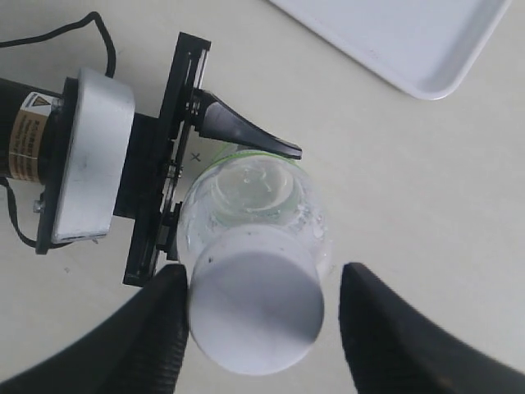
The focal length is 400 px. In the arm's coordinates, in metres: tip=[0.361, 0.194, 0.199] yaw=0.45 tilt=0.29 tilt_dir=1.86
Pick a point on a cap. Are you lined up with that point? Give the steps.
Cap: at (256, 312)
Where the gripper would land: (266, 294)
Error right in the image ≈ -0.005 m
Error up in the image ≈ 0.002 m
Image right, in the arm's axes = (cos(yaw), sin(yaw)) = (cos(0.45), sin(0.45)) = (0.900, 0.435)
Image up, in the arm's axes = (-sin(yaw), cos(yaw)) = (-0.435, 0.900)
Move = error right · image right + error up · image up = -0.005 · (0.900, 0.435) + 0.002 · (-0.435, 0.900) = (-0.005, 0.000) m
Goal = tip + move = (0.361, 0.194) + (-0.005, 0.000) = (0.356, 0.194) m
Distance to move = √((-0.005)² + 0.000²) = 0.005 m
Lined up (within 0.02 m)? 0.005 < 0.02, so yes
